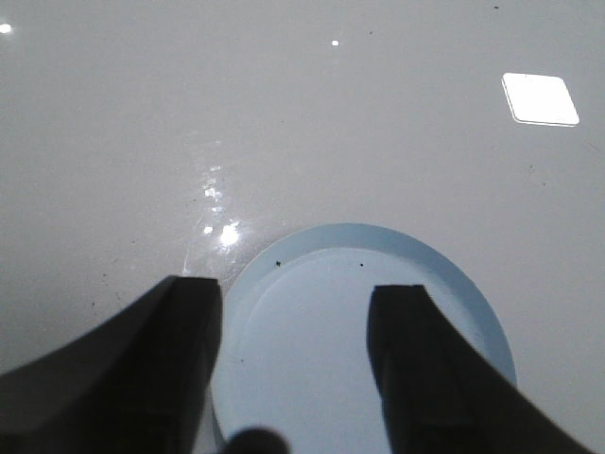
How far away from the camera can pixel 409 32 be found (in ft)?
1.618

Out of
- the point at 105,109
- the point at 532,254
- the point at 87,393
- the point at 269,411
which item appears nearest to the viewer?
the point at 87,393

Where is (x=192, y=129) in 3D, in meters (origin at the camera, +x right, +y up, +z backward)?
(-0.093, 0.064, -0.388)

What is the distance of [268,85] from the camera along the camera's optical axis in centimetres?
42.7

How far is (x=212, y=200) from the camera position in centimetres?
35.2

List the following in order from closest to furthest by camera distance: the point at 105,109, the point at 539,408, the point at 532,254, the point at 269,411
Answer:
the point at 269,411 < the point at 539,408 < the point at 532,254 < the point at 105,109

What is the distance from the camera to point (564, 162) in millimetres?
412

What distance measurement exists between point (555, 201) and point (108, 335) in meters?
0.388

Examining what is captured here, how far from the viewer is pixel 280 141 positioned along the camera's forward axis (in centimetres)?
39.1

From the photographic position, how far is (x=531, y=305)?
33.3cm

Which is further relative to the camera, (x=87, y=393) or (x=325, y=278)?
(x=325, y=278)

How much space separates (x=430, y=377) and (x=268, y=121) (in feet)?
1.118

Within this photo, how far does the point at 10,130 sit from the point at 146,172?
4.55 inches

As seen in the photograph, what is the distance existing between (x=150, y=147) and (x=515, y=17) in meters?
0.428

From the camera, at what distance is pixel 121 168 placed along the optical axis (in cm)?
35.9

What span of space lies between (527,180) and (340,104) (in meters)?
0.173

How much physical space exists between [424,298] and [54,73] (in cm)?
41.0

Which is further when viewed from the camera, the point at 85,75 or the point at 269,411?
the point at 85,75

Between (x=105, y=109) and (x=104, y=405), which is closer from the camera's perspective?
(x=104, y=405)

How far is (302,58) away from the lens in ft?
1.486

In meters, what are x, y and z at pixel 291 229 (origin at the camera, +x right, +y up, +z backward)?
(-0.009, -0.017, -0.346)

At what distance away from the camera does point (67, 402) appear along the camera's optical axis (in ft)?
0.215

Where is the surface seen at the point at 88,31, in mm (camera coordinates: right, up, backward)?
(-203, 165, -442)
